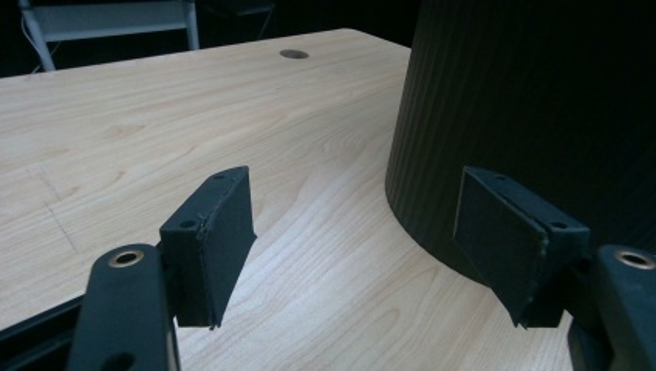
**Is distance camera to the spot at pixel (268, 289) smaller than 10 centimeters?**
Nope

